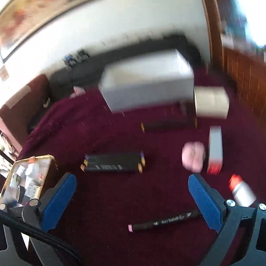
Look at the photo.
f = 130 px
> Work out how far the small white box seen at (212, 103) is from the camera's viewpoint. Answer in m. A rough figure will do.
0.32
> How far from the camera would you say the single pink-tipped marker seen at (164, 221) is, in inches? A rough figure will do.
7
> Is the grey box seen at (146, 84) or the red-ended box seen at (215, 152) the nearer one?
red-ended box
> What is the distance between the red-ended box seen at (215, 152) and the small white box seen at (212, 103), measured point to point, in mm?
157
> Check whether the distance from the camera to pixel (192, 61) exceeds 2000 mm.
Nope.
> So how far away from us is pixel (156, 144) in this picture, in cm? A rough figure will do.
32
